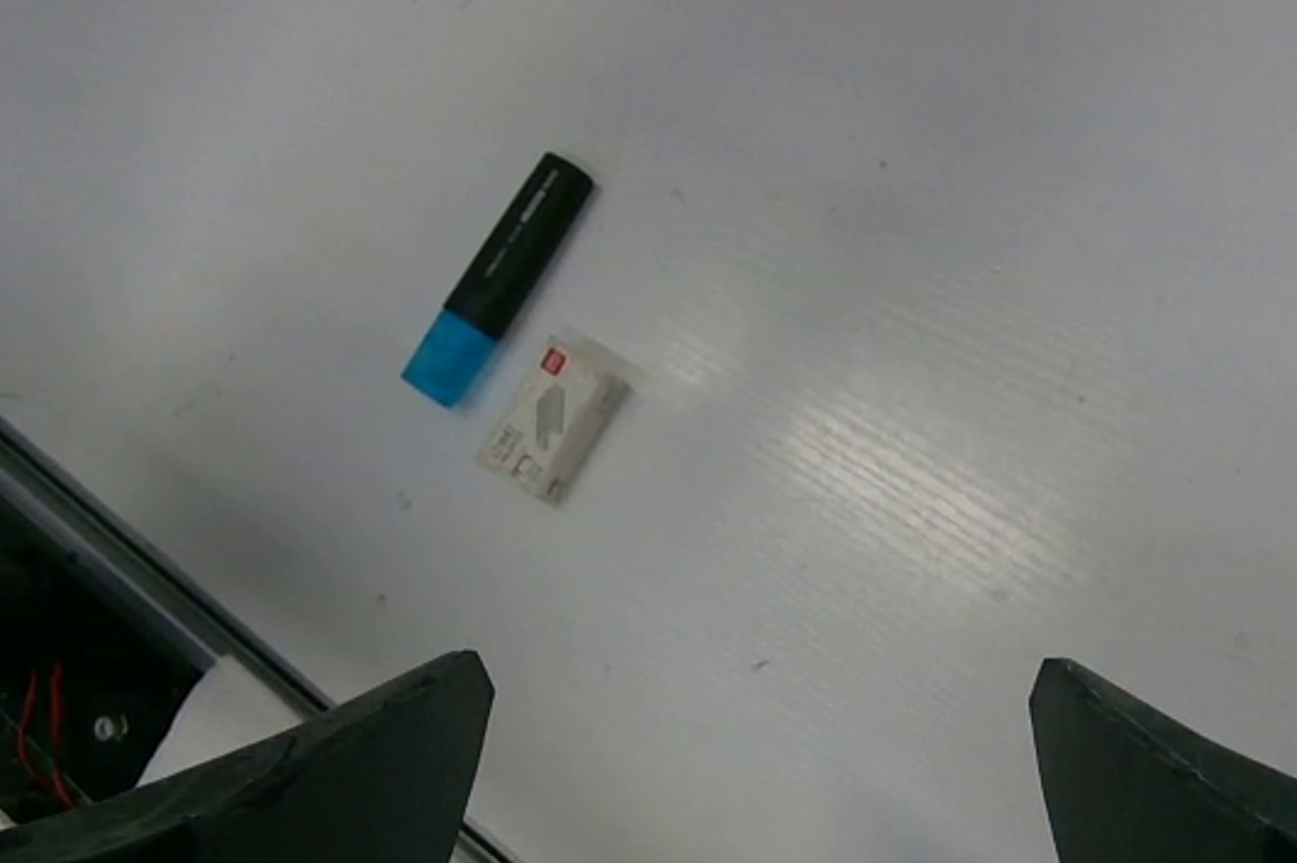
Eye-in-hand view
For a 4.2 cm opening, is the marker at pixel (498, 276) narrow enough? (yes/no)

yes

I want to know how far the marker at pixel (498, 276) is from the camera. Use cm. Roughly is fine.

36 cm

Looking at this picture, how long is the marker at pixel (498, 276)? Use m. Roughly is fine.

0.10 m

